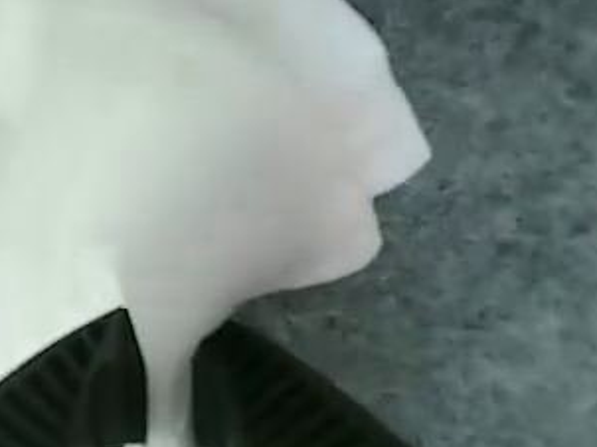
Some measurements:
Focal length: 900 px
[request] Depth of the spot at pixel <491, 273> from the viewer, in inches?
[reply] 6.2
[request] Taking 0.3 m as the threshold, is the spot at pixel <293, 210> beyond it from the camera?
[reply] no
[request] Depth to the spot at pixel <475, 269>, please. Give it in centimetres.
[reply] 15.8
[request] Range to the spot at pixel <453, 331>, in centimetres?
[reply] 16.3
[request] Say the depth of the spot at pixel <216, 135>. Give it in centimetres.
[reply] 13.1
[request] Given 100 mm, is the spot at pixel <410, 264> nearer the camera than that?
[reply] no
